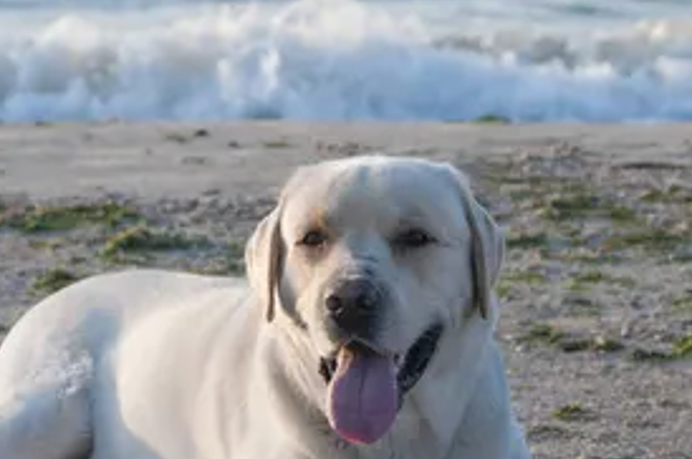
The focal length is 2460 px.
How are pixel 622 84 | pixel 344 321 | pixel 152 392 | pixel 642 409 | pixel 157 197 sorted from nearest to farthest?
pixel 344 321 < pixel 152 392 < pixel 642 409 < pixel 157 197 < pixel 622 84

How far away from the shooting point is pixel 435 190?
5.25m

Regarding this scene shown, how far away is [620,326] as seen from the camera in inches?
325

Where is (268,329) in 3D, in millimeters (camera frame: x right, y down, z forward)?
(-173, 224, 5524)

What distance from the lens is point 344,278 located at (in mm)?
5019

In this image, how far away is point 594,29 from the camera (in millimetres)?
18078

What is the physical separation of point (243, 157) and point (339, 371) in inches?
261

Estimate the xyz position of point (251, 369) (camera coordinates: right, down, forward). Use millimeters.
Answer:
(-220, 326, 5726)

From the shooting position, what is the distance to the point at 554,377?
7.64 metres

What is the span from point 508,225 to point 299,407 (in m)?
4.59

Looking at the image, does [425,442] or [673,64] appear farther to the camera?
[673,64]

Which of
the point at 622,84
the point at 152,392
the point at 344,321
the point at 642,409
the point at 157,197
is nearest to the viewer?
the point at 344,321

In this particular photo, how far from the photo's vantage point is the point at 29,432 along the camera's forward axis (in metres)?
6.16

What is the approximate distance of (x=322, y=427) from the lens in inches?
211

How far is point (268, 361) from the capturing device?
552 cm

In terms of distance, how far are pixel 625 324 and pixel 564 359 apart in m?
0.53

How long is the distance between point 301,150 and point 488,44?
18.3ft

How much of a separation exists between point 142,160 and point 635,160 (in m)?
2.33

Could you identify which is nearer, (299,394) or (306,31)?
(299,394)

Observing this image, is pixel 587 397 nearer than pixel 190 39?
Yes

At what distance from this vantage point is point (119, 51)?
645 inches

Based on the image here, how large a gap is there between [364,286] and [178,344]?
1.17m

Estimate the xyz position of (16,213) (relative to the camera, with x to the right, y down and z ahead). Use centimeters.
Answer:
(-136, -7, 1019)
